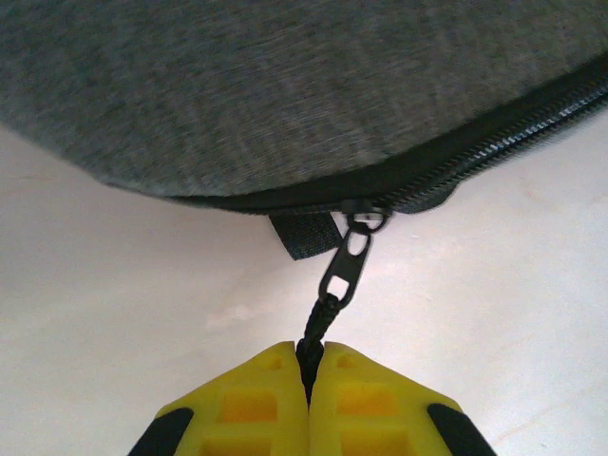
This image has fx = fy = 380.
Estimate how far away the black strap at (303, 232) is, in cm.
16.6
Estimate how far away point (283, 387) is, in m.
0.071
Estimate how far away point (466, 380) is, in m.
0.215
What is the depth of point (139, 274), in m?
0.158
